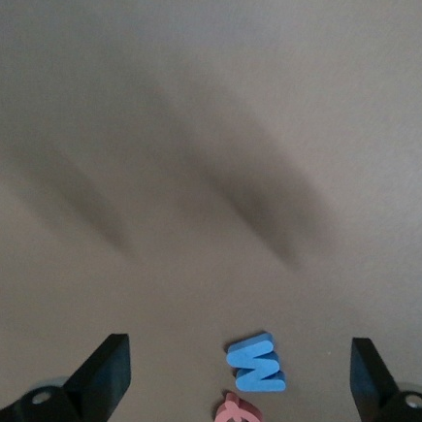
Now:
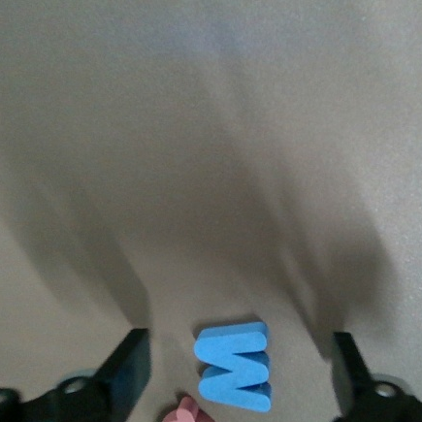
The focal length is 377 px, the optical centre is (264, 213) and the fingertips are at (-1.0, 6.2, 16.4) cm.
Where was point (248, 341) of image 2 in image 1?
[262, 347]
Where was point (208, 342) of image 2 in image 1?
[235, 354]
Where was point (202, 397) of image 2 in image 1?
[239, 390]
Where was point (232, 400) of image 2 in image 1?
[259, 387]
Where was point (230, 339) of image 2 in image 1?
[249, 348]
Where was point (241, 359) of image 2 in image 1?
[259, 360]
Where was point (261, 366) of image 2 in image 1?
[273, 361]
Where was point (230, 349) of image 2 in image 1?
[251, 355]
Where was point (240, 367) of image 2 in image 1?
[260, 365]
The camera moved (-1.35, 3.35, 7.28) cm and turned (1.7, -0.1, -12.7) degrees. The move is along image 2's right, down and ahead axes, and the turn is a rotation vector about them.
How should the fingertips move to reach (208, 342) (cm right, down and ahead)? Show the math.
Match in image 1: (235, 354)
Lens distortion: small, but there's too little parallax to triangulate reliably
Depth by eye ≈ 15.4 cm
Right of the camera = (x - centre x) × depth / focal length = (208 - 264) × 15.4 / 377 = -2.3 cm
Down from the camera = (y - centre y) × depth / focal length = (342 - 213) × 15.4 / 377 = 5.3 cm
Offset = (right, down, depth) - fingertips = (-2.3, 5.3, 15.4) - (-1.0, 6.2, 16.4) = (-1.3, -0.9, -1.0) cm
Between the fingers? maybe
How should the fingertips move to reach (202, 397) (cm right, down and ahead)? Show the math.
Match in image 1: (239, 390)
Lens distortion: small
Corrected for the turn = (239, 390) rotated by (-1.7, 0.1, 12.7) degrees = (199, 394)
Disparity in x = 199 - 202 = -3 px, too small to triangulate
Depth by eye ≈ 17.0 cm
Right of the camera = (x - centre x) × depth / focal length = (202 - 264) × 17.0 / 377 = -2.8 cm
Down from the camera = (y - centre y) × depth / focal length = (397 - 213) × 17.0 / 377 = 8.3 cm
Offset = (right, down, depth) - fingertips = (-2.8, 8.3, 17.0) - (-1.0, 6.2, 16.4) = (-1.8, 2.1, 0.6) cm
Between the fingers? no
